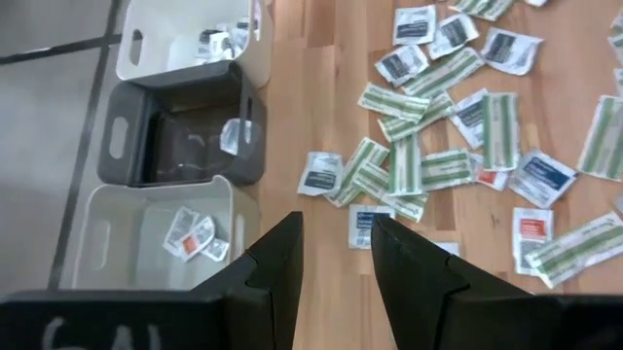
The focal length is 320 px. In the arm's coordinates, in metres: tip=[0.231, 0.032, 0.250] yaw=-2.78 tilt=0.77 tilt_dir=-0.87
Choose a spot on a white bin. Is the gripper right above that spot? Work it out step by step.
White bin: pixel (124, 262)
Where the gripper would land: (395, 276)
Offset right in the picture ≈ -0.336 m
Offset up in the picture ≈ 0.021 m
Picture right, in the arm's axes = (cos(yaw), sin(yaw)) = (cos(-2.78), sin(-2.78)) = (-0.935, -0.354)
Picture up, in the arm's axes = (-sin(yaw), cos(yaw)) = (0.354, -0.935)
Move = offset right × picture right + offset up × picture up = -0.336 × (-0.935, -0.354) + 0.021 × (0.354, -0.935) = (0.322, 0.099) m
New position = tip + move = (0.231, 0.032) + (0.322, 0.099) = (0.553, 0.131) m
Length of the move = √(0.322² + 0.099²) = 0.337 m
Lined up (within 0.02 m)? 0.337 ≥ 0.02, so no
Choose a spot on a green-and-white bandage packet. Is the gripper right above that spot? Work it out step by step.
Green-and-white bandage packet: pixel (591, 243)
Where the gripper would land: (395, 276)
Offset right in the picture ≈ 0.178 m
Offset up in the picture ≈ 0.025 m
Picture right, in the arm's axes = (cos(yaw), sin(yaw)) = (cos(-2.78), sin(-2.78)) = (-0.935, -0.354)
Picture up, in the arm's axes = (-sin(yaw), cos(yaw)) = (0.354, -0.935)
Move = offset right × picture right + offset up × picture up = 0.178 × (-0.935, -0.354) + 0.025 × (0.354, -0.935) = (-0.158, -0.086) m
New position = tip + move = (0.231, 0.032) + (-0.158, -0.086) = (0.073, -0.054) m
Length of the move = √((-0.158)² + (-0.086)²) = 0.180 m
Lined up (within 0.02 m)? 0.180 ≥ 0.02, so no
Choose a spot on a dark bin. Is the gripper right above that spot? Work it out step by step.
Dark bin: pixel (176, 106)
Where the gripper would land: (395, 276)
Offset right in the picture ≈ -0.286 m
Offset up in the picture ≈ 0.241 m
Picture right, in the arm's axes = (cos(yaw), sin(yaw)) = (cos(-2.78), sin(-2.78)) = (-0.935, -0.354)
Picture up, in the arm's axes = (-sin(yaw), cos(yaw)) = (0.354, -0.935)
Move = offset right × picture right + offset up × picture up = -0.286 × (-0.935, -0.354) + 0.241 × (0.354, -0.935) = (0.353, -0.124) m
New position = tip + move = (0.231, 0.032) + (0.353, -0.124) = (0.584, -0.092) m
Length of the move = √(0.353² + (-0.124)²) = 0.374 m
Lined up (within 0.02 m)? 0.374 ≥ 0.02, so no
